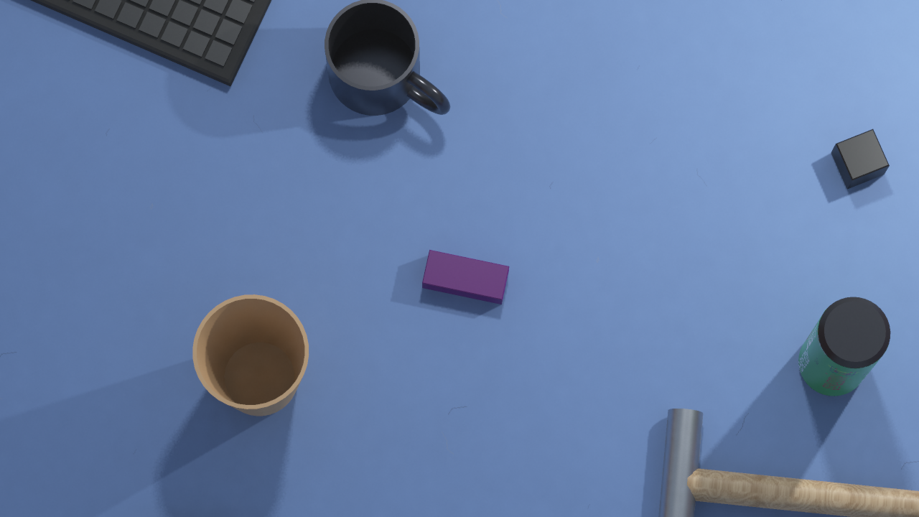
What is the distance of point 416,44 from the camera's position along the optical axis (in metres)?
2.35

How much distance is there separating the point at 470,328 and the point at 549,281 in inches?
2.81

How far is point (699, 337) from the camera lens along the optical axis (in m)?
2.38

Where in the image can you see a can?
(843, 346)

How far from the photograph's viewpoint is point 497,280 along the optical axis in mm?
2365

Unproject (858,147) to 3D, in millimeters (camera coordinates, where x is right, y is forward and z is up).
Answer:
(308, 2376, 86)

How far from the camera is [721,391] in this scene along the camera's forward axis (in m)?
2.37

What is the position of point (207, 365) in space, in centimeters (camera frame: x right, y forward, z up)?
(-18.8, 229.8, -8.0)

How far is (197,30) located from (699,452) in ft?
1.68

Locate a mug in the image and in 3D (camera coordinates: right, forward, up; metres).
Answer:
(378, 60), at (-0.064, 2.417, 0.155)

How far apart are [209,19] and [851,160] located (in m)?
0.51

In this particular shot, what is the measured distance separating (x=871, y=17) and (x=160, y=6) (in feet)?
1.84

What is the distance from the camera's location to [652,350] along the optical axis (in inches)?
93.50

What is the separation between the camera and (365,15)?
2.38 metres

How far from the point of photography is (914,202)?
2400 millimetres

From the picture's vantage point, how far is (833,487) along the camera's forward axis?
2.33 m
